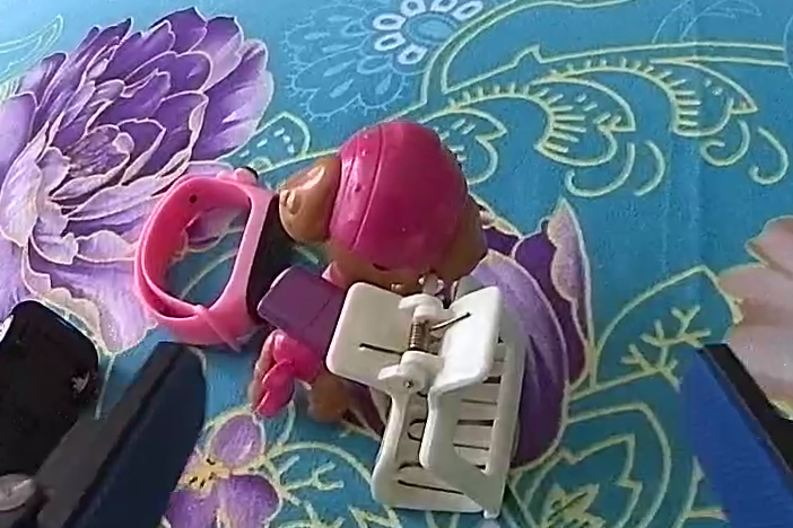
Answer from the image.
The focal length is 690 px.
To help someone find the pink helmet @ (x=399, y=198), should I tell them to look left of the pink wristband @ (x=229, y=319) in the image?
no
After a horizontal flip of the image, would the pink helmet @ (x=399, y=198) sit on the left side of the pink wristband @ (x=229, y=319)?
yes
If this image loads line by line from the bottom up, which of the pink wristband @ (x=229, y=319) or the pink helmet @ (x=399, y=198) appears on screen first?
the pink wristband
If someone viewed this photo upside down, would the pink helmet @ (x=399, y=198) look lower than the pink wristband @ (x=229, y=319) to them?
yes
